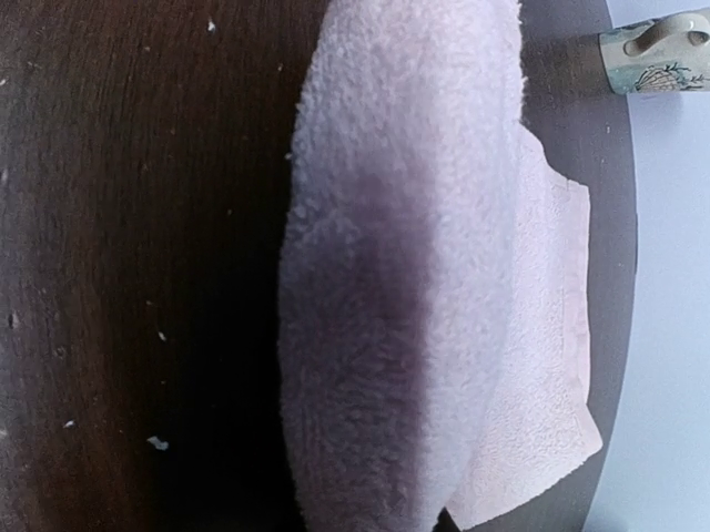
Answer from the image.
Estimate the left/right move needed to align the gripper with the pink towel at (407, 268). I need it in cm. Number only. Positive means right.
0.4
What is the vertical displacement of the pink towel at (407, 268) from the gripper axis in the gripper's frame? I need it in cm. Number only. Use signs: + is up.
6.7
